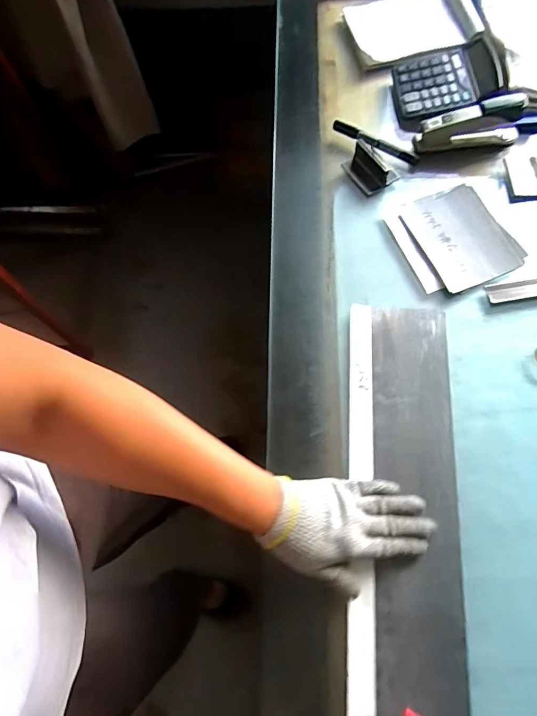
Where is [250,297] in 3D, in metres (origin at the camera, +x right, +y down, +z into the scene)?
(-0.052, -0.196, 1.456)

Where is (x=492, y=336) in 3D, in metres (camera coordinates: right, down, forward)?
(0.286, -0.026, 0.514)

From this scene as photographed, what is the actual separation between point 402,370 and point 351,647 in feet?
1.01

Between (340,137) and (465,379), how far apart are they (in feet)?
1.35

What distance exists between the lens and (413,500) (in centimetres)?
42.9

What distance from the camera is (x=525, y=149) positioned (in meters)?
0.61

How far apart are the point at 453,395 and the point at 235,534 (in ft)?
2.96

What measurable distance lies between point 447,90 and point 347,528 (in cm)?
65.3

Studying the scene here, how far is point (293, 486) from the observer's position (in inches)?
16.34

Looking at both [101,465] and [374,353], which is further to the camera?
[374,353]

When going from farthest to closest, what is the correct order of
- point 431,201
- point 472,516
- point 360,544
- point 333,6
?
point 333,6, point 431,201, point 472,516, point 360,544

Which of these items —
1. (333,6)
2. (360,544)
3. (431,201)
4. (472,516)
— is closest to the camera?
(360,544)

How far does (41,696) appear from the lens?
0.32m

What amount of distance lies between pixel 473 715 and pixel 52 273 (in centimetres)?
169.8

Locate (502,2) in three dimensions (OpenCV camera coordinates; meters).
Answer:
(0.424, -0.629, 0.791)

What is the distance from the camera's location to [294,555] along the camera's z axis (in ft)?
1.27

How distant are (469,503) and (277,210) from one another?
468 mm

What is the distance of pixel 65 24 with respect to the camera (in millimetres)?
1201

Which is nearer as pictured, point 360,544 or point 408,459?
point 360,544

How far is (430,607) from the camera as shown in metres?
0.39

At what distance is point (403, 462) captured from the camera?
18.13 inches

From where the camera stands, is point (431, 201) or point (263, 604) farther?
point (431, 201)

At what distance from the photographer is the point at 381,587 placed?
1.333ft
